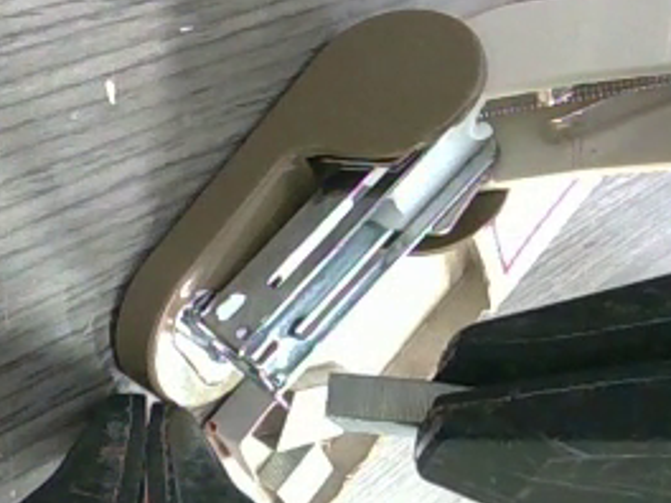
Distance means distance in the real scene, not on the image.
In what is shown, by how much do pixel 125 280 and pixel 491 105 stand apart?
58 mm

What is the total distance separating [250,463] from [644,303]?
83 mm

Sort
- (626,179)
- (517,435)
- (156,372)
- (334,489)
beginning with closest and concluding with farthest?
1. (517,435)
2. (156,372)
3. (334,489)
4. (626,179)

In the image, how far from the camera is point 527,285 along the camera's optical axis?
0.245 metres

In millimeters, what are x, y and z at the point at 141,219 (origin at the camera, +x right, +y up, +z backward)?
(-26, 4, -134)

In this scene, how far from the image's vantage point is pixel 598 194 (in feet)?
0.840

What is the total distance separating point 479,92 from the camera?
0.454ft

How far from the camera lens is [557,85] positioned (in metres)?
0.138

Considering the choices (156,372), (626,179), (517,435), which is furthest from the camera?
(626,179)

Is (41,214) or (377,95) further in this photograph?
(377,95)

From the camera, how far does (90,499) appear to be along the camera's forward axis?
0.097m

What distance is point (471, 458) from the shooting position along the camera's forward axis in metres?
0.113

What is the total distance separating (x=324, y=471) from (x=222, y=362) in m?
0.053

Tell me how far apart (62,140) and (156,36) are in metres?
0.018

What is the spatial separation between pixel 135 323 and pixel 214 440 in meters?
0.032

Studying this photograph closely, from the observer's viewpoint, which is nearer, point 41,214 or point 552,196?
point 41,214

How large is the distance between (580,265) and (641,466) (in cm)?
16.6

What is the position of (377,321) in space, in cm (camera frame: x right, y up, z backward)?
(0.7, -1.3, -19.0)

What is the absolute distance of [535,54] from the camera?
140 mm

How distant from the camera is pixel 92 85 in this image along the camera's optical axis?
11.8 centimetres

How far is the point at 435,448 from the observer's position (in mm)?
115

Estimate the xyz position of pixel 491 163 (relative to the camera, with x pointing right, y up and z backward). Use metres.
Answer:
(0.022, 0.013, -0.155)

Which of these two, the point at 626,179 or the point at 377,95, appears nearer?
the point at 377,95
